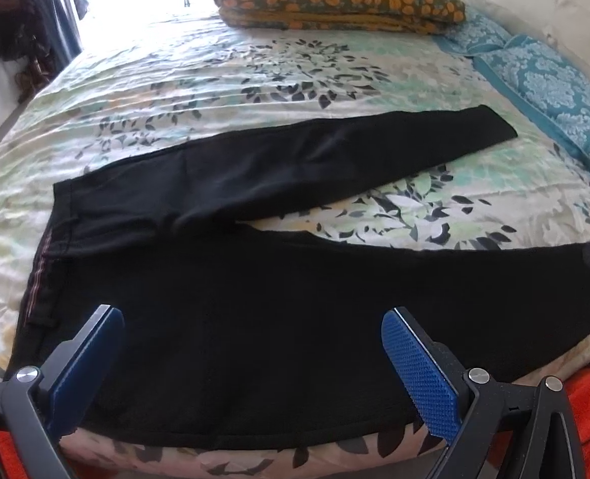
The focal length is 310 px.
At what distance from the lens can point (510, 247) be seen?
37.3 centimetres

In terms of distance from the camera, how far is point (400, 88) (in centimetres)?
67.1

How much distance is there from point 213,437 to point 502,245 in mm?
425

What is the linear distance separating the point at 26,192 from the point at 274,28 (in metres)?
0.951

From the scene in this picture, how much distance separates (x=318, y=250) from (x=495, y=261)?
0.242m

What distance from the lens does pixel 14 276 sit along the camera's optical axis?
1.006 feet

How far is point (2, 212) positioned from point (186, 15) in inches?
48.50

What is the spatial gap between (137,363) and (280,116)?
0.472 m

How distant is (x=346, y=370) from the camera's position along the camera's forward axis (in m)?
0.271

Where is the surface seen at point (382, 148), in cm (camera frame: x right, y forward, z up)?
(15.1, 49.7, 14.9)

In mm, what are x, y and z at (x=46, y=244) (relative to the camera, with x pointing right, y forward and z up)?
(-346, 336, -12)

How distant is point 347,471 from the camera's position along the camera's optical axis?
0.782 feet

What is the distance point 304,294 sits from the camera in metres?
0.313

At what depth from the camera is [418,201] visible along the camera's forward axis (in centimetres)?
42.6

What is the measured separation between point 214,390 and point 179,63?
2.664ft

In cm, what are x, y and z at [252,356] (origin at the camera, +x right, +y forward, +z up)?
(-3.6, 27.1, -10.9)

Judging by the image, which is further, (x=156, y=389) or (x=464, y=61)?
(x=464, y=61)

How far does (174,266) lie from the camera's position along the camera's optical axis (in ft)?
1.039

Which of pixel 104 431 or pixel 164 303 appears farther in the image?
pixel 164 303

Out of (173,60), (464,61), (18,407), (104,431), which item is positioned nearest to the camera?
(18,407)

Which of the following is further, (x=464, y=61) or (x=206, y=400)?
(x=464, y=61)

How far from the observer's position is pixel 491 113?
0.610m

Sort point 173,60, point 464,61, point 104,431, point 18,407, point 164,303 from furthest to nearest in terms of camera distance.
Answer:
point 464,61 → point 173,60 → point 164,303 → point 104,431 → point 18,407
